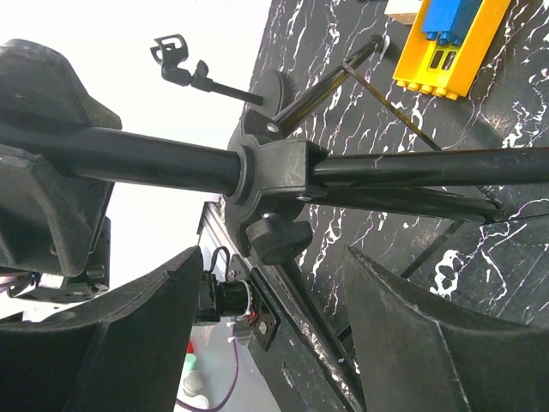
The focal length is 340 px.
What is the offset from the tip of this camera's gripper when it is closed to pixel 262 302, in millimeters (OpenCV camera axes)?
(-20, 138, 423)

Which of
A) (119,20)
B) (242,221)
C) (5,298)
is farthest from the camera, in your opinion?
(119,20)

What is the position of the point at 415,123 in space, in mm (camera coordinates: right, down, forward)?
(145, -89, 346)

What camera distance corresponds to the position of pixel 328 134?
0.464m

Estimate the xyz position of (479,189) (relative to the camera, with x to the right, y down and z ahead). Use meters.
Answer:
(0.175, -0.017, 0.284)

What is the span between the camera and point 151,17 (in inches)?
24.03

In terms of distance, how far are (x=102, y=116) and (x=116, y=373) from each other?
0.095 meters

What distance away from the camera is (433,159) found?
0.117 m

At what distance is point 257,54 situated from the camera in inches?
26.55

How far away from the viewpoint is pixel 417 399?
72 mm

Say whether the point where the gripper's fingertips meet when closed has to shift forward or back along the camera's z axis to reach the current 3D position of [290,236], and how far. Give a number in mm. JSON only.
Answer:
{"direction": "back", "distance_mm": 22}

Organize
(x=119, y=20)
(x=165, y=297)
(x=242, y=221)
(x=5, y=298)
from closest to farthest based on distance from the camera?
(x=165, y=297) < (x=242, y=221) < (x=5, y=298) < (x=119, y=20)

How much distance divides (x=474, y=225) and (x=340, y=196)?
19.0 centimetres

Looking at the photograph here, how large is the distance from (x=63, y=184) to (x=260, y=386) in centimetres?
55.1

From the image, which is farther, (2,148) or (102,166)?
(102,166)

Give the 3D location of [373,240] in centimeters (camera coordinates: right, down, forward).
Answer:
(11.2, 3.6, 38.2)

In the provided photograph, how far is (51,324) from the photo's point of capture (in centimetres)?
6.3

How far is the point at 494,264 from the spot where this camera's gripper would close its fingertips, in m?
0.220

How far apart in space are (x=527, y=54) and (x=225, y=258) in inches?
23.74

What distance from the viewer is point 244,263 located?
2.131ft

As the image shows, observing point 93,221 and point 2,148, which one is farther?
point 93,221

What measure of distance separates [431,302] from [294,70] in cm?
53.1

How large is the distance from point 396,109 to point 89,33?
1.787 ft

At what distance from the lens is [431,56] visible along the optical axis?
330 millimetres

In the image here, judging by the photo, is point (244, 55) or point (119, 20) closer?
point (119, 20)

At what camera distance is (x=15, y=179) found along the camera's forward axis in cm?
8.4

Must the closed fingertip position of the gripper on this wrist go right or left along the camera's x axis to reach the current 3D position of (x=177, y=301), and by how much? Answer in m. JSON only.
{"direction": "left", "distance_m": 0.031}
